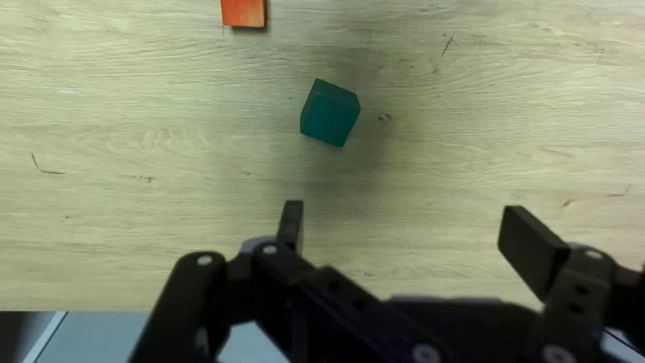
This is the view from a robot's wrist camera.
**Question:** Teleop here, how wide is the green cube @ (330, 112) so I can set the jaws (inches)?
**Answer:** Best guess: 2.2 inches.

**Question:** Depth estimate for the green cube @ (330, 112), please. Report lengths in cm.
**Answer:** Roughly 38.5 centimetres.

